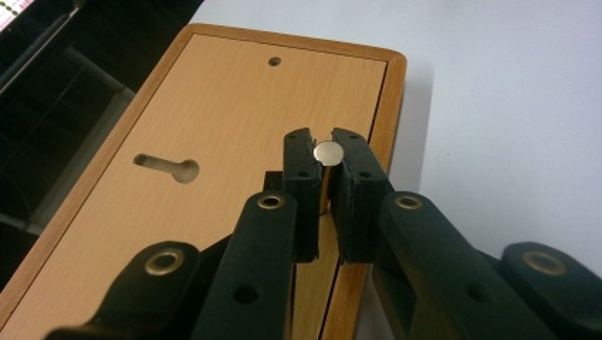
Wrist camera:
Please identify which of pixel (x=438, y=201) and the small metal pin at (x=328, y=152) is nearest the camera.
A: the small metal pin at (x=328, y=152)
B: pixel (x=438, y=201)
A
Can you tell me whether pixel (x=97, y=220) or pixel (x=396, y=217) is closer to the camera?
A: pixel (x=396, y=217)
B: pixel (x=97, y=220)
A
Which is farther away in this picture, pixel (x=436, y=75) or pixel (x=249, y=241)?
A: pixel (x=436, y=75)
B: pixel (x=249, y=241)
A
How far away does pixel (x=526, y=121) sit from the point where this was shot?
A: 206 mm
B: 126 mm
B
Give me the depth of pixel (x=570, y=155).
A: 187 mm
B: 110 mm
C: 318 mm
B
